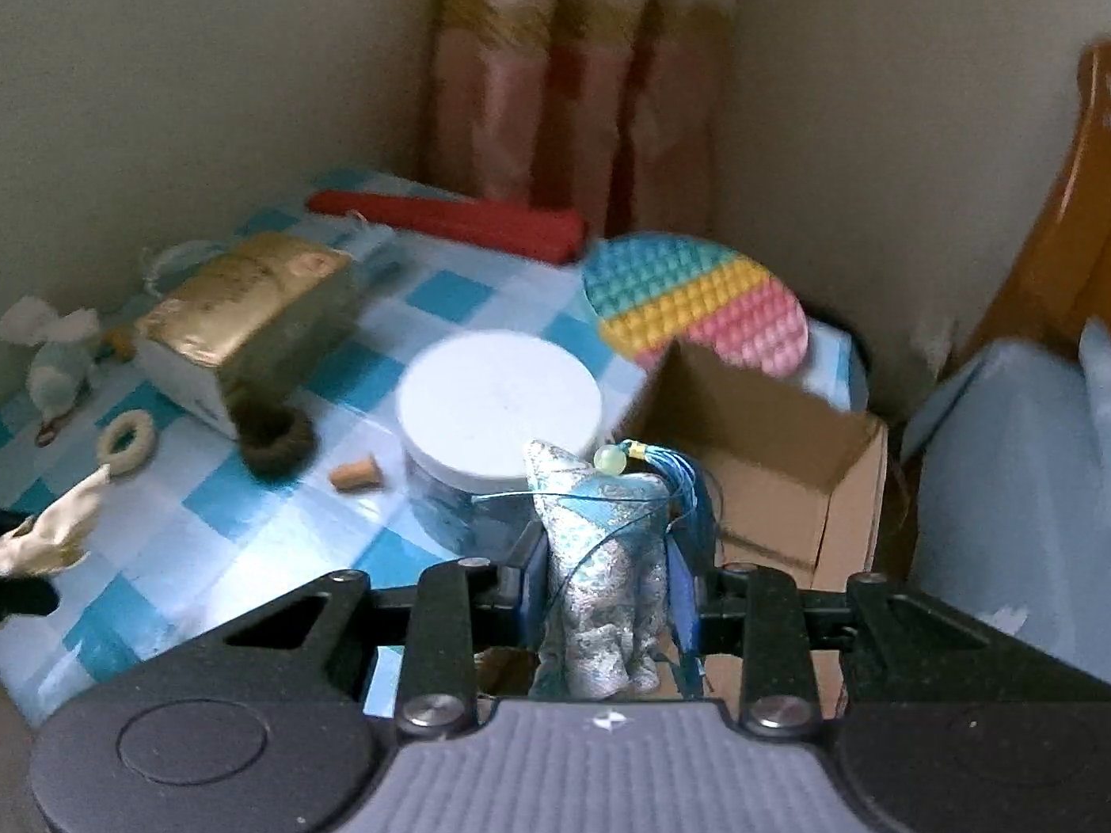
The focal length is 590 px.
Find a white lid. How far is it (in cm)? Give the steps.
Location: (477, 397)
Edge pixels: (398, 418), (601, 404)
Size in the image = sqrt((601 - 398)^2 + (418 - 404)^2) = 203 px
Actual size: about 9.3 cm
Depth = focal length * actual size / size in the image = 590 * 9.3 / 203 = 27.0 cm
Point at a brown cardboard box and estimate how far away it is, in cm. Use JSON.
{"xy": [798, 469], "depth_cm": 34.1}
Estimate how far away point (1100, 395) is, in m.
0.686
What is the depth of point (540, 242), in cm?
47.6
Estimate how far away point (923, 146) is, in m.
0.888
